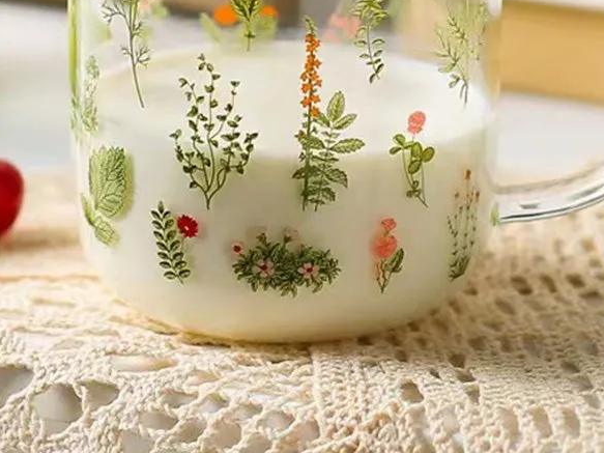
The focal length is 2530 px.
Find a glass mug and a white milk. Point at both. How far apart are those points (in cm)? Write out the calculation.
Glass mug: at (308, 56), depth ≈ 48.3 cm
White milk: at (285, 202), depth ≈ 48.0 cm
Gap across the image ≈ 2.8 cm
Depth gap = 48.3 - 48.0 = 0.3 cm
Total distance = √(gap across the image² + depth gap²) = √(2.8² + 0.3²) = 2.8 cm
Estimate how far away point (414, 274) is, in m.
0.492
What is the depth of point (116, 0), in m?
0.495
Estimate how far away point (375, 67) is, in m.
0.485
